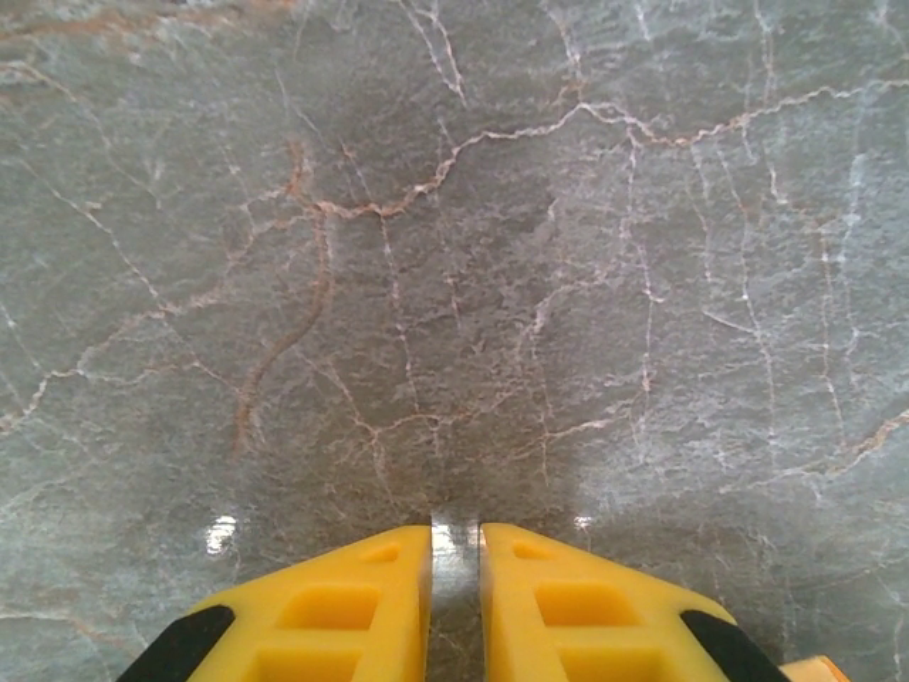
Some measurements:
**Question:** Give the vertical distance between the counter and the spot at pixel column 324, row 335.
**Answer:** It's 0 millimetres up.

